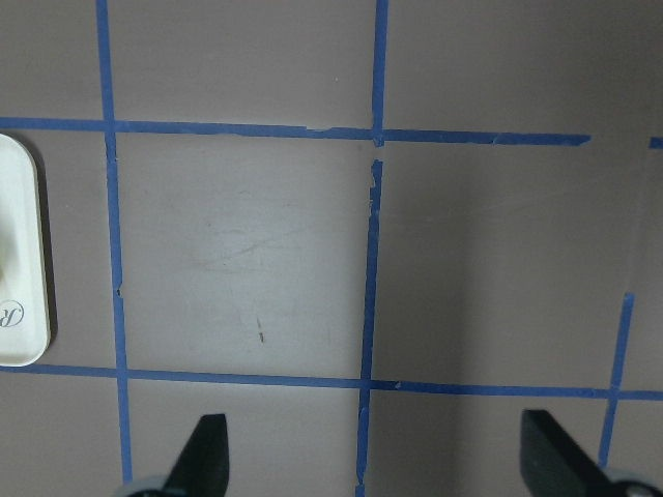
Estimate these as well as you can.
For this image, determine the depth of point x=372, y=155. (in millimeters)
429 millimeters.
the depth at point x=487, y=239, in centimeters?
44.2 centimeters.
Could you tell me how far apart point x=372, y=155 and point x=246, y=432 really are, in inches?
11.9 inches.
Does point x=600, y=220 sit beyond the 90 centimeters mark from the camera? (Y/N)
N.
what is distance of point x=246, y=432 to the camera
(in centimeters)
48.9 centimeters.
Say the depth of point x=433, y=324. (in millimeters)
460 millimeters.
